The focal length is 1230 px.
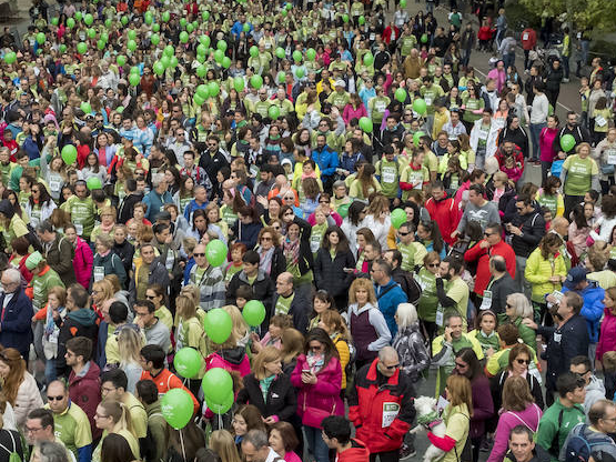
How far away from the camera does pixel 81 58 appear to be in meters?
28.6

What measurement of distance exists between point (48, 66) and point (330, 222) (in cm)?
1510

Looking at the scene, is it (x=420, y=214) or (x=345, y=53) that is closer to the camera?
(x=420, y=214)

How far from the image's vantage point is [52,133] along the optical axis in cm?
1782

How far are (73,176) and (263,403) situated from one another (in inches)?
287

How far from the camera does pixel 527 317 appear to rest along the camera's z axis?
10147 mm

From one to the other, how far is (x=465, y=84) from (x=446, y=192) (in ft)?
27.8

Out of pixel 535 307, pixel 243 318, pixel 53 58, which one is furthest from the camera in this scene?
pixel 53 58

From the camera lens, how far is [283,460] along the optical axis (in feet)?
25.1

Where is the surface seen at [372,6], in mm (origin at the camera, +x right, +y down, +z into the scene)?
(2069, -7340, 40991)

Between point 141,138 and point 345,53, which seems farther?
point 345,53

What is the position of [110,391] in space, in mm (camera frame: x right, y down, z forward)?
(-1344, 1091, 8248)

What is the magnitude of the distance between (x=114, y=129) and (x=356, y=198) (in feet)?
17.1

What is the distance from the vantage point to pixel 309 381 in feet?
30.1

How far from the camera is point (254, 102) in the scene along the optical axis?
20.8m

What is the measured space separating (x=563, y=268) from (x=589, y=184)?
383cm

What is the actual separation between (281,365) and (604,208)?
5.07 metres

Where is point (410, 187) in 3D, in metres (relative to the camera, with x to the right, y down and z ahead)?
(1.24, -0.53, 15.26)

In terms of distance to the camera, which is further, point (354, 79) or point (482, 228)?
point (354, 79)

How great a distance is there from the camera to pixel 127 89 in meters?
20.6

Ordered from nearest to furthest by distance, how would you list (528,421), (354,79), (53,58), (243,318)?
1. (528,421)
2. (243,318)
3. (354,79)
4. (53,58)

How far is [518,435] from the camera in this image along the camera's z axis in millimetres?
7398

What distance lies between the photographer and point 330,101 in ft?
64.7
